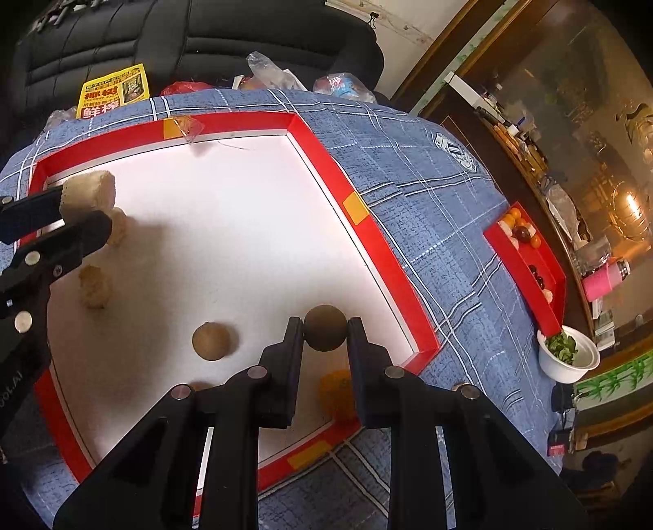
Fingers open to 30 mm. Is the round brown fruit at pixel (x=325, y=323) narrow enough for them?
Yes.
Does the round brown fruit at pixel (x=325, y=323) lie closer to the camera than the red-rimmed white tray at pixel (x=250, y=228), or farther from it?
Closer.
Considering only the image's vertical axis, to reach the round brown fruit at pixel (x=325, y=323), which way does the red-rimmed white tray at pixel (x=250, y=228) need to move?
Down.
